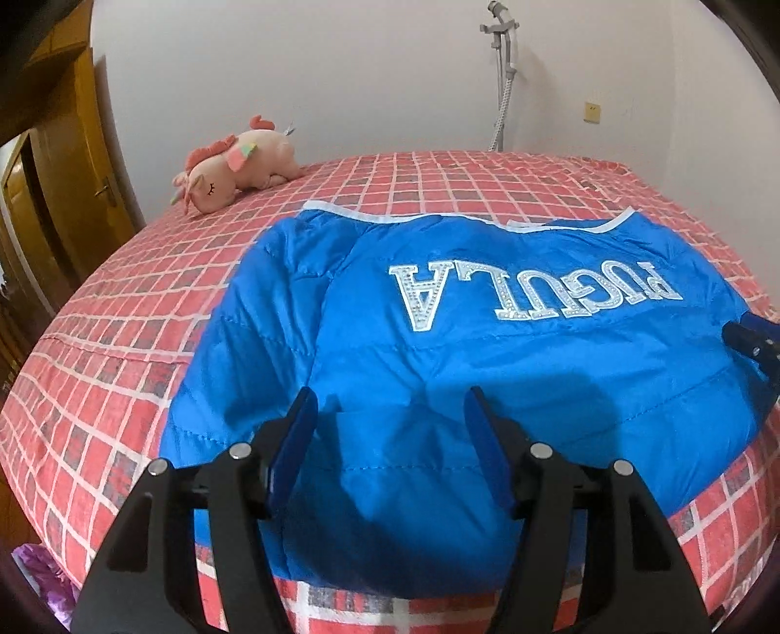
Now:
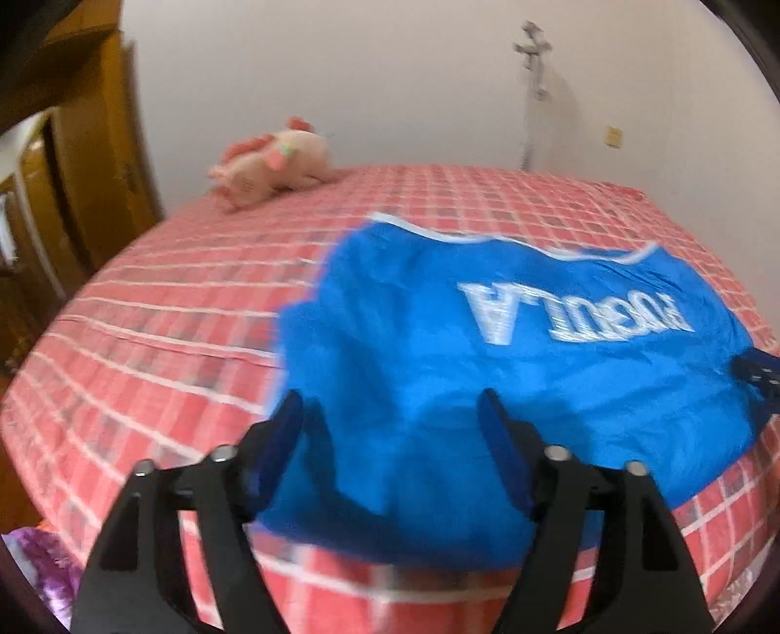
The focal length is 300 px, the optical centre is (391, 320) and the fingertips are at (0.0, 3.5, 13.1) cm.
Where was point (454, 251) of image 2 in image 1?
[388, 232]
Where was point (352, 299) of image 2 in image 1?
[268, 293]
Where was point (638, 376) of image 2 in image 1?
[612, 358]
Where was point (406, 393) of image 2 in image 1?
[322, 391]
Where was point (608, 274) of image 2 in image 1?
[575, 244]
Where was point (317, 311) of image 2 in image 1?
[232, 310]
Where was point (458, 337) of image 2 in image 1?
[380, 326]
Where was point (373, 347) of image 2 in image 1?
[288, 343]
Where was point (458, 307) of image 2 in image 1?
[387, 292]
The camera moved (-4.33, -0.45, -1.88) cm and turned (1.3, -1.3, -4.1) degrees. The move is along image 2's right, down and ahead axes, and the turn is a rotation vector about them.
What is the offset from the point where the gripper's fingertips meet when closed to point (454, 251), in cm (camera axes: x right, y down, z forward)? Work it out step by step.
Match in image 1: (388, 232)
Lens distortion: small
Without the rotation = (388, 232) rotated by (-1.3, 1.3, 4.1) degrees = (401, 240)
Parallax in x = 401 - 454 = -53 px
Pixels from centre = 401 - 391 = 10 px
Depth = (focal length * move right - pixels from centre * move ahead) / parallax = (300 * (-4.33) - 10 * (-1.88)) / (-53) = (-1299 - (-18.8)) / (-53) = -1280.2 / (-53) = 24.2 cm
Right of the camera ≈ 5.2 cm
Down from the camera ≈ -5.7 cm
From the fingertips = (right, down, depth) - fingertips = (5.2, -5.7, 24.2) - (0.0, 3.5, 13.1) = (5.2, -9.2, 11.1) cm
If I closed now, would that point be between the fingertips? no
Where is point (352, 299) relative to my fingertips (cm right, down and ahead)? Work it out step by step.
Match in image 1: (268, 293)
Lens distortion: too large to triangulate
Depth ≈ 19.0 cm
Right of the camera = (x - centre x) * depth / focal length = (352 - 391) * 19.0 / 300 = -2.5 cm
Down from the camera = (y - centre y) * depth / focal length = (299 - 320) * 19.0 / 300 = -1.3 cm
From the fingertips = (right, down, depth) - fingertips = (-2.5, -1.3, 19.0) - (0.0, 3.5, 13.1) = (-2.5, -4.8, 5.9) cm
If I closed now, would that point be between the fingertips? no
